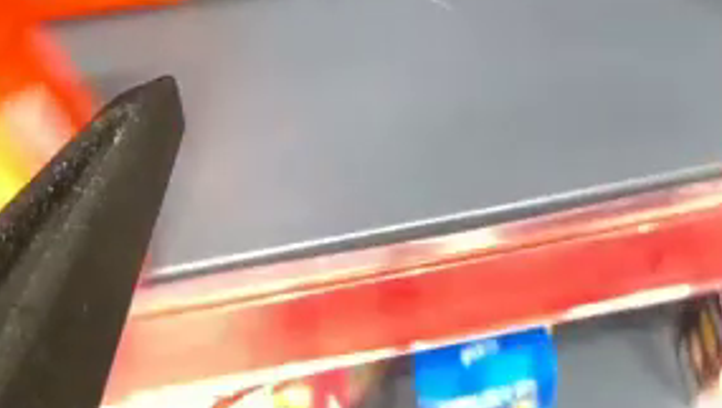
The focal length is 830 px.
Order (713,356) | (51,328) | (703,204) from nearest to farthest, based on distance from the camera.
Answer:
(51,328)
(703,204)
(713,356)

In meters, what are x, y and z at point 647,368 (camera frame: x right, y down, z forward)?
(0.237, 0.136, 0.676)

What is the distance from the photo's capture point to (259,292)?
0.29m

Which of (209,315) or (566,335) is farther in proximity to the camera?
(566,335)

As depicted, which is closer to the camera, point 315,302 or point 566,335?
point 315,302

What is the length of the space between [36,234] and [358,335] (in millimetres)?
211

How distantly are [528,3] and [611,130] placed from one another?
71mm

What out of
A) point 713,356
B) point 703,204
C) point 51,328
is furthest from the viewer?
point 713,356

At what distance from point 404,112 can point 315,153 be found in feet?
0.12

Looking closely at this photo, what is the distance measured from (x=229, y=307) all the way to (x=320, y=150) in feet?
0.22

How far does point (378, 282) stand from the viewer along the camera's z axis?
11.34 inches

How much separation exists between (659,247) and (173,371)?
179 mm

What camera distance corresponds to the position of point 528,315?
302 millimetres

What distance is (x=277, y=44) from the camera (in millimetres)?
344

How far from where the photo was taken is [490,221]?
290 millimetres

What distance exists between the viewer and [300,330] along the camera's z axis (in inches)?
11.72

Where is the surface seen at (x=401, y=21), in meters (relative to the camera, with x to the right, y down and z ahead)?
(0.017, -0.076, 0.342)

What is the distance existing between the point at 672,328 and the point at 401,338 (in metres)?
0.46

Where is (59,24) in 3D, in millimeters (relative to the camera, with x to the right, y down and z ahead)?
(-128, -78, 365)

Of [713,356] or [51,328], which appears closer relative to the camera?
[51,328]

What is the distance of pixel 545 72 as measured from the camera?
318 mm

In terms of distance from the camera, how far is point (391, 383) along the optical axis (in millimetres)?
695

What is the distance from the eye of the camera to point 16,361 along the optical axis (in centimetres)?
8.4
